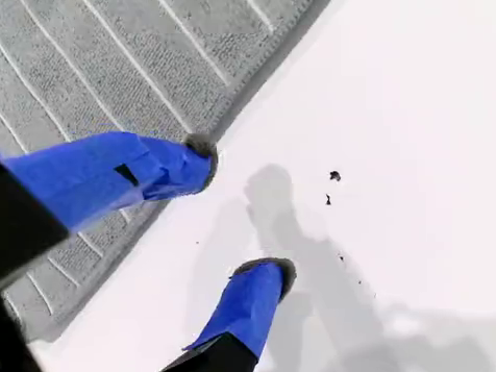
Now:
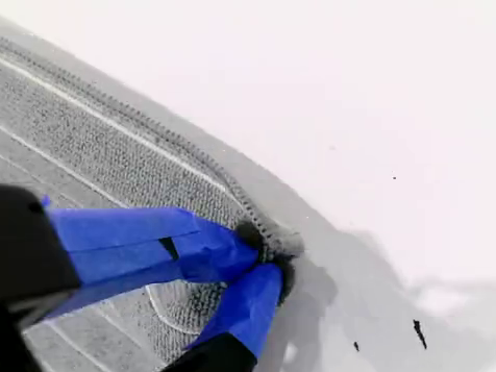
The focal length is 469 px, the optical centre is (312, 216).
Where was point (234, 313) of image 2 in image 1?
on the gripper
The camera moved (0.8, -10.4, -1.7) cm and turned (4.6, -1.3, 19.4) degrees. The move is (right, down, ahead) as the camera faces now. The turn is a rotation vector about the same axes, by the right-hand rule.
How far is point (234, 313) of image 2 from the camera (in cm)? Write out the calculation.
Match in image 1: it moves with the camera, so can't triangulate
Depth by eye ≈ 11.4 cm
